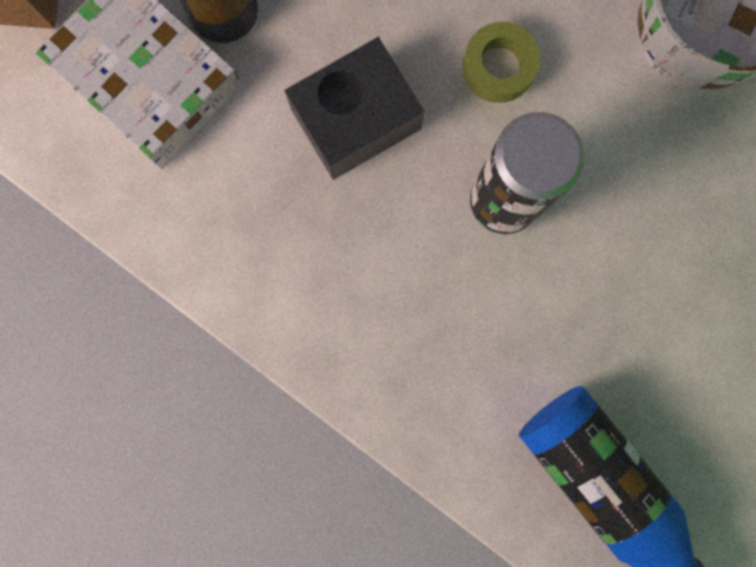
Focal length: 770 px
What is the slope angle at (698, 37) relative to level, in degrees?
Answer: 0
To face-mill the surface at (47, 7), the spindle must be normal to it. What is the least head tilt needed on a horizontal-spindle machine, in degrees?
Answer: 0
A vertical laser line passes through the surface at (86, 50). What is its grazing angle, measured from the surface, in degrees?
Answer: 90
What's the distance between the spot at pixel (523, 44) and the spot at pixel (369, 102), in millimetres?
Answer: 130
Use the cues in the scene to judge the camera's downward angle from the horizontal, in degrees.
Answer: 84
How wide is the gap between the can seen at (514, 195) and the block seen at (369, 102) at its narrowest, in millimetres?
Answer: 57
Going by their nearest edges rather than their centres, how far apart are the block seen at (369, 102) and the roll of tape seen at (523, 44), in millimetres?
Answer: 48
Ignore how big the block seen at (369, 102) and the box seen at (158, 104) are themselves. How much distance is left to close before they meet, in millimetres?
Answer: 42
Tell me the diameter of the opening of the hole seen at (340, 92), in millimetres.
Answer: 32
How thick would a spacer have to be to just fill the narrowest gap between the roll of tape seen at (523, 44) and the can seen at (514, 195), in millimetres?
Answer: 50
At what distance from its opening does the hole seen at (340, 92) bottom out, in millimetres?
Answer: 18
